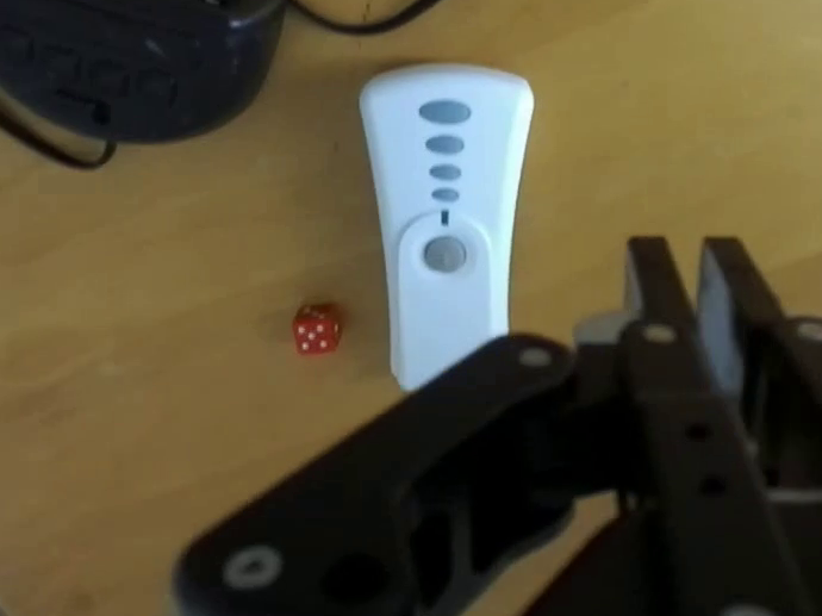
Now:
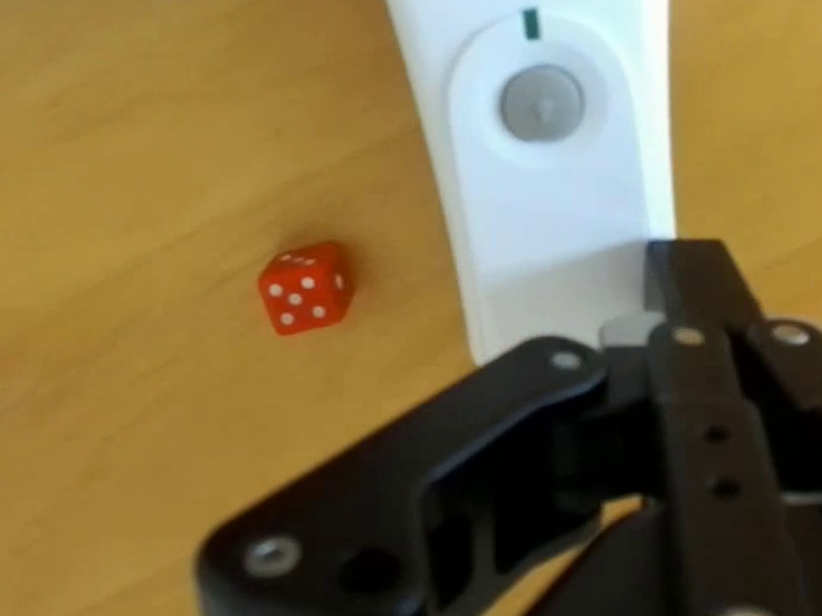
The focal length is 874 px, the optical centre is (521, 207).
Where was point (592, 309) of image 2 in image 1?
hidden
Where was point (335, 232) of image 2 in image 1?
[334, 299]
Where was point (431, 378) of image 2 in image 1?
[377, 383]
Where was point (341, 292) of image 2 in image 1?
[336, 334]
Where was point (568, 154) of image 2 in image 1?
[455, 280]
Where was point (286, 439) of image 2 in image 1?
[288, 408]
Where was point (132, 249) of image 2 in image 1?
[216, 294]
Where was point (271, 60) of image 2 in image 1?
[312, 205]
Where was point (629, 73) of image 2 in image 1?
[497, 251]
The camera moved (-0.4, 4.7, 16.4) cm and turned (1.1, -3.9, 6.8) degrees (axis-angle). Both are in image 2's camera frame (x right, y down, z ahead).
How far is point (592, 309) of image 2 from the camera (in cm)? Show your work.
Same point in image 1: hidden, so can't triangulate
Estimated depth: about 17.8 cm
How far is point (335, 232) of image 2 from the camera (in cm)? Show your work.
Same point in image 1: (334, 299)
Lens distortion: small
Corrected for the turn = (334, 299) rotated by (-1.1, 3.9, -6.8) degrees = (408, 333)
Shift in y = 333 - 232 = 101 px
Pixels from centre = 333 - 207 = 126 px
Depth = (focal length * move down - pixels from centre * move ahead) / shift = (874 * 4.7 - 126 * 16.4) / 101 = (4107.8 - 2066.4) / 101 = 2041.4 / 101 = 20.2 cm
